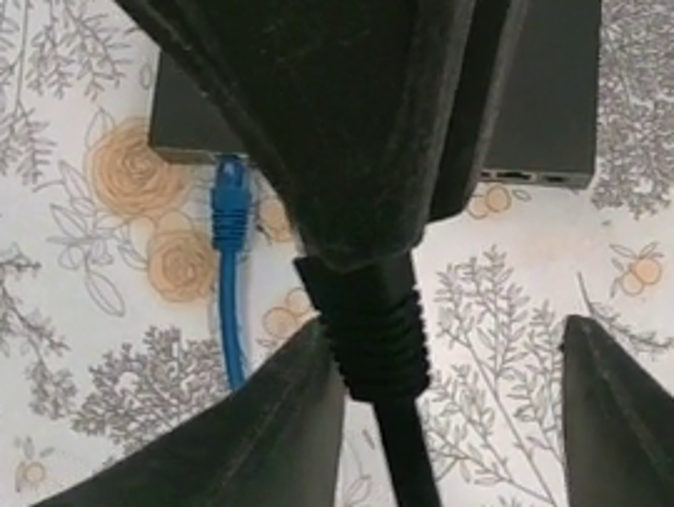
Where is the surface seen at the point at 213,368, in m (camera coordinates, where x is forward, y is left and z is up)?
(0.366, 0.044, -0.041)

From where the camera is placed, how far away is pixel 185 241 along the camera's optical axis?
1.227ft

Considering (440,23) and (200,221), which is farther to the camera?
(200,221)

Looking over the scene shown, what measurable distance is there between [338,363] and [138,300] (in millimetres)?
256

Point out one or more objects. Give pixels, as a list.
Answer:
- cable [415, 505]

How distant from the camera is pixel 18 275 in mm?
381

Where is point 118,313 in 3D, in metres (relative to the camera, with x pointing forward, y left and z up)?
(0.373, 0.079, -0.022)

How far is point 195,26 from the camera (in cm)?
10.6

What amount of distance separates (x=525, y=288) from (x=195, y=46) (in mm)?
264

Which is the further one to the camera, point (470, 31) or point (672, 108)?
point (672, 108)

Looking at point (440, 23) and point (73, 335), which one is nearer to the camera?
point (440, 23)

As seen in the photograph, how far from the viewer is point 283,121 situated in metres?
0.109

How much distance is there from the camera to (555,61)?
0.341 meters

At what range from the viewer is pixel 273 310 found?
0.366 metres

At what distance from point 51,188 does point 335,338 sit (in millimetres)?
280

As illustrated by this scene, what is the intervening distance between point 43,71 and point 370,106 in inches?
12.45

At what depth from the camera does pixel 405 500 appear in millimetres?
138

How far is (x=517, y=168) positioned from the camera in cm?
33.8
